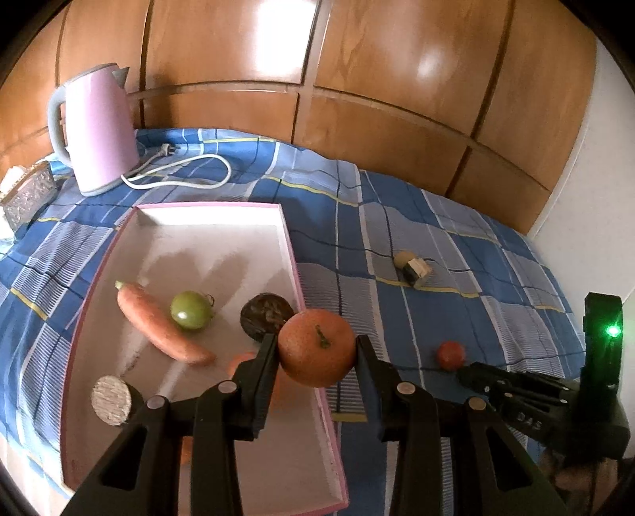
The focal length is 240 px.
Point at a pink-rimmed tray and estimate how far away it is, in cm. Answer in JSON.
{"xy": [230, 251], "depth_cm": 24.9}
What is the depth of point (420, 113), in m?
0.389
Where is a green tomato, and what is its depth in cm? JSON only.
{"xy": [190, 309], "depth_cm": 16.3}
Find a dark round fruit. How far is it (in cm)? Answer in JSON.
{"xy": [265, 314], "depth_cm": 17.9}
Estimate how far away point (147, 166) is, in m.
0.366
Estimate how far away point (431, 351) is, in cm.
21.3
